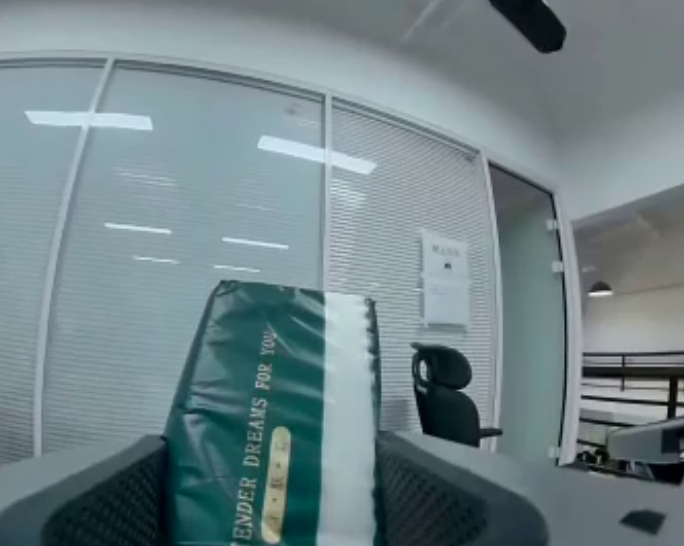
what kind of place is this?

It looks like an office with glass partition walls and blinds.

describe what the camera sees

A green and white package with gold lettering is between two dark gripper fingers, with a glass wall with blinds, a black office chair and a glass door behind it.

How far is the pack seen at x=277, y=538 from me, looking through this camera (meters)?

0.06 m

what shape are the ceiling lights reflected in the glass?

long thin rectangles

